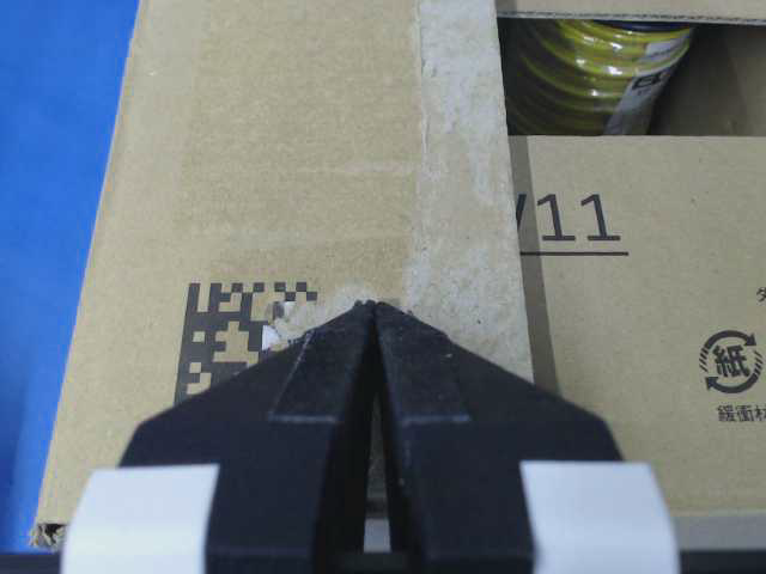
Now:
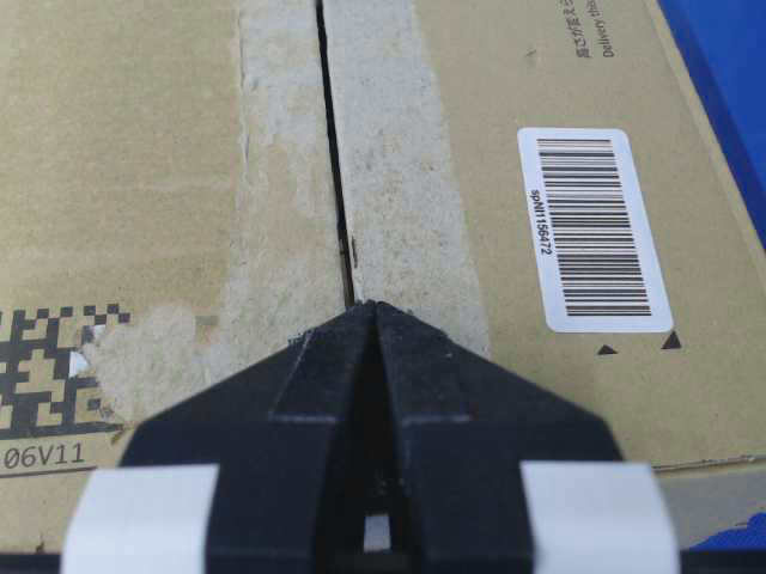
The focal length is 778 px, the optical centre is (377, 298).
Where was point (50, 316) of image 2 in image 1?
[244, 290]
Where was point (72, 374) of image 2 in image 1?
[265, 347]
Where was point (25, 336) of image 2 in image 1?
[221, 308]
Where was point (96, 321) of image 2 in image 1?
[286, 297]
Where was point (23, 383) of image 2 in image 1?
[220, 352]
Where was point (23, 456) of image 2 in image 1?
hidden
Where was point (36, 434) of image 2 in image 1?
hidden
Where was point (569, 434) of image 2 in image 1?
on the gripper
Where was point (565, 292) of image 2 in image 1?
moved
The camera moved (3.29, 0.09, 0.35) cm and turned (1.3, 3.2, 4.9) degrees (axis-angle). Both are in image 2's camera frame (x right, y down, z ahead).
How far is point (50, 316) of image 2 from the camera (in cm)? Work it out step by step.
Match in image 1: (244, 290)
Lens distortion: small
Corrected for the turn = (244, 290) rotated by (-1.3, -3.2, -4.9) degrees = (199, 321)
Shift in x = 199 - 50 = 149 px
Pixels from centre = 199 - 377 = -178 px
Depth = (focal length * move right - pixels from centre * move ahead) / shift = (778 * 3.29 - (-178) * 0.35) / 149 = (2559.62 - (-62.3)) / 149 = 2621.92 / 149 = 17.6 cm
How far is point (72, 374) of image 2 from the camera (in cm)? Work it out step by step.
Match in image 1: (265, 347)
Lens distortion: small
Corrected for the turn = (265, 347) rotated by (-1.3, -3.2, -4.9) degrees = (225, 377)
Shift in x = 225 - 72 = 153 px
Pixels from centre = 225 - 377 = -152 px
Depth = (focal length * move right - pixels from centre * move ahead) / shift = (778 * 3.29 - (-152) * 0.35) / 153 = (2559.62 - (-53.2)) / 153 = 2612.82 / 153 = 17.1 cm
